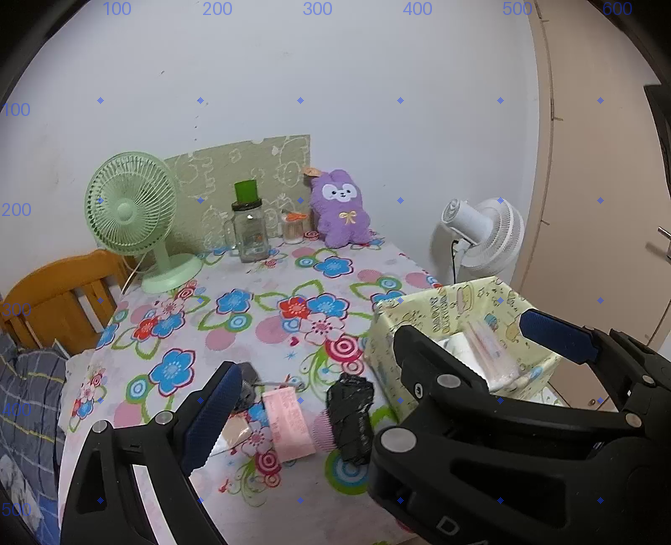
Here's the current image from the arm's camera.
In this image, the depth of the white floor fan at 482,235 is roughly 730 mm.
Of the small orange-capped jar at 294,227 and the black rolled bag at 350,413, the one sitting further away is the small orange-capped jar.
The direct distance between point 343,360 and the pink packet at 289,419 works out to 115 mm.
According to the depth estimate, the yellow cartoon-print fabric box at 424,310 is 299 mm from the camera.
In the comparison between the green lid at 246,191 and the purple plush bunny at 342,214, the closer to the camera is the green lid.
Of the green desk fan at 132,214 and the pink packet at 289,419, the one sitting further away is the green desk fan.
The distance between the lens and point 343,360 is 342 mm.
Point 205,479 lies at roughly 193 mm from the camera.
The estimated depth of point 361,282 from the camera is 502 mm.
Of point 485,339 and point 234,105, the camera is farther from point 234,105.
